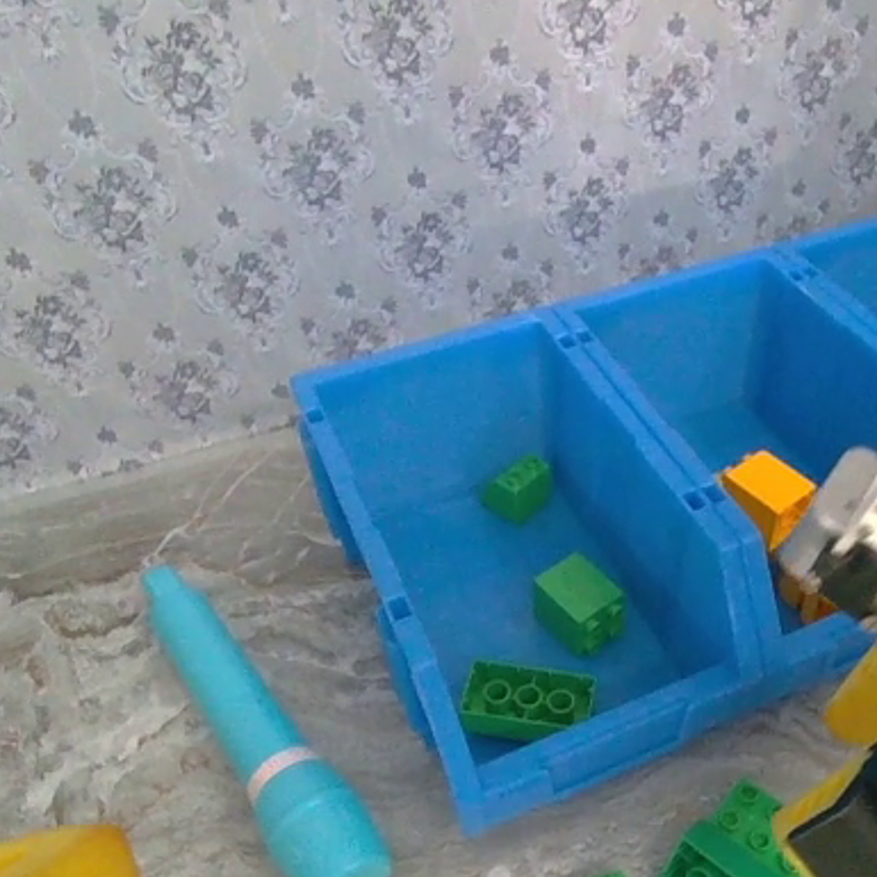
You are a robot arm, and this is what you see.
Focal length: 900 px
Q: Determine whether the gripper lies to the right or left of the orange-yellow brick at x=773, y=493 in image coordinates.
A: left
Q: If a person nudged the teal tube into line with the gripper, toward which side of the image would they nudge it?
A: right
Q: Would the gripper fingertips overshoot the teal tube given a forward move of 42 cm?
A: Yes.
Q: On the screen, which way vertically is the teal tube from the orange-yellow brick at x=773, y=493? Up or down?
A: down
